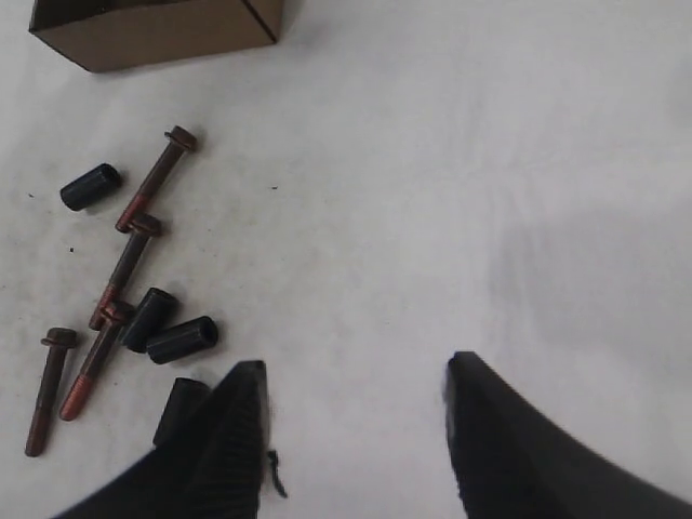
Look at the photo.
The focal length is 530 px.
Please tell me the depth of the white tabletop at (454, 162) as seen from the camera. Answer in centimetres. 27.6
Camera-to-loose bolts at (152, 180) range? Answer in centimetres. 32.8
Is distance camera to the spot at pixel (32, 245) smaller than 90 cm? yes
Range to the spot at pixel (553, 456)? Answer in centimetres. 7.3
